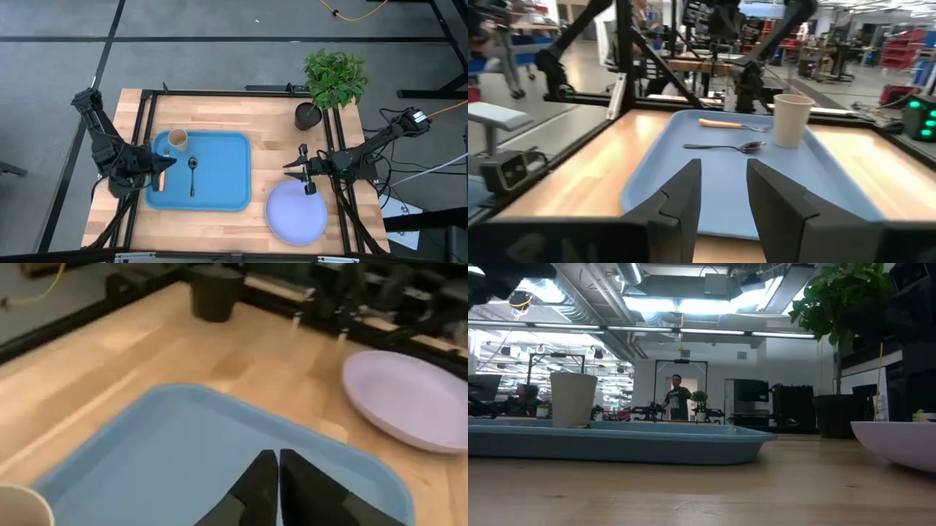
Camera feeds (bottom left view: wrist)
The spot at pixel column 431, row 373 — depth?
Around 64.6 centimeters.

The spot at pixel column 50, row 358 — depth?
51.5 centimeters or so.

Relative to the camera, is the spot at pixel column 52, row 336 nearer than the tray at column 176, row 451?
No

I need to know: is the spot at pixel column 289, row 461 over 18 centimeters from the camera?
No

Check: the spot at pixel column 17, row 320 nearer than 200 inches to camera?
Yes

